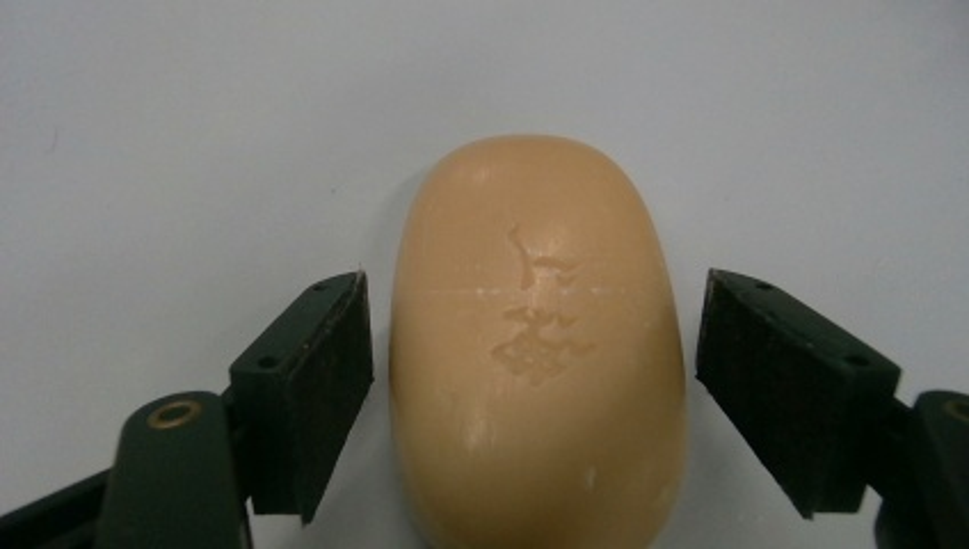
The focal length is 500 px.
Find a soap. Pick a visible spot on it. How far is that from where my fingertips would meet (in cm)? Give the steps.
Where the fingertips would meet: at (527, 307), depth ≈ 11.4 cm
Soap: at (540, 410), depth ≈ 8.8 cm
Ahead = object depth − fingertip depth = 8.8 − 11.4 = -2.6 cm
Right of the fingertips ≈ 0.0 cm
Down from the fingertips ≈ 1.7 cm
Total distance = √(ahead² + right² + down²) = √((-2.6)² + 0.0² + 1.7²) = 3.1 cm
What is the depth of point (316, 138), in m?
0.138
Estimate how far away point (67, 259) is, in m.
0.123
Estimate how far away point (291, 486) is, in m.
0.067
